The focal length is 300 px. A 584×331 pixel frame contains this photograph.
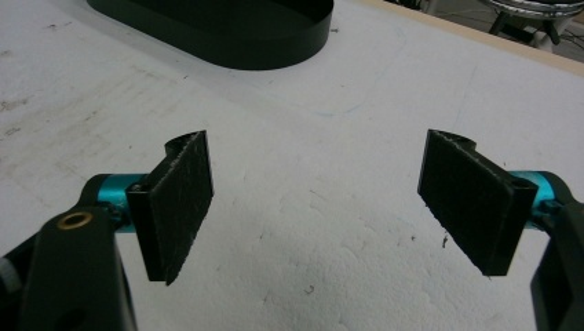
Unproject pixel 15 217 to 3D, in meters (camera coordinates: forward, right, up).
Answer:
(0.165, -0.153, -0.029)

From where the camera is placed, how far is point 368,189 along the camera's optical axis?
189mm

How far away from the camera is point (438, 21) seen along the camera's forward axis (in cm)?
34.2

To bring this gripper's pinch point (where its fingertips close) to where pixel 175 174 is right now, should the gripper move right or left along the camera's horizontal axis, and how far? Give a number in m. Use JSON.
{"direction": "left", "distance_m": 0.041}

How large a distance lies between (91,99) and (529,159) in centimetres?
32.6

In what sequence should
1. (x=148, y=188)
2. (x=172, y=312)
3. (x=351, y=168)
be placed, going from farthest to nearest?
(x=351, y=168) → (x=172, y=312) → (x=148, y=188)

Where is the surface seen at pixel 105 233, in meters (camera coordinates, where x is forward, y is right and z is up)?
(0.062, -0.039, -0.014)

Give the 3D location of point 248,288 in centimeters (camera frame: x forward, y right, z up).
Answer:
(14.8, -2.1, -6.1)

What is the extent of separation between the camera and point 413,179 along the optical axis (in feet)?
0.640

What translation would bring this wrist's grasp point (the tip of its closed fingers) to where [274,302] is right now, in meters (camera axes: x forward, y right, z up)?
(0.032, -0.017, -0.060)

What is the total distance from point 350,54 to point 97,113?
0.220 metres

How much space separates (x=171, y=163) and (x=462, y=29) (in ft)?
1.211

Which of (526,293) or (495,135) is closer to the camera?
(526,293)

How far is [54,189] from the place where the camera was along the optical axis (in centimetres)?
17.7

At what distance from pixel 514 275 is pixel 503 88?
6.97 inches

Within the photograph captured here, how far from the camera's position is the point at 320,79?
10.12 inches

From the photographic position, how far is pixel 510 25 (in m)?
1.616

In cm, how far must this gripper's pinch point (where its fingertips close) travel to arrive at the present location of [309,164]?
8.7

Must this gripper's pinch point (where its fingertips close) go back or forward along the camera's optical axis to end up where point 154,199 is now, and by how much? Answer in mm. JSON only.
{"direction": "back", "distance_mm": 41}

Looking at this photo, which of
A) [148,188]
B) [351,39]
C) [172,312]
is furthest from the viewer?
[351,39]

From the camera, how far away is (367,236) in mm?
169

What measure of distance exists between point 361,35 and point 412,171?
0.578ft

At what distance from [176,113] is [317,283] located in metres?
0.156

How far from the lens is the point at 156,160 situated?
0.637 feet

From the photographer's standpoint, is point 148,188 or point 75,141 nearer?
point 148,188

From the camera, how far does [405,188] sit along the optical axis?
0.191m

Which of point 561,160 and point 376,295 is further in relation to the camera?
point 561,160
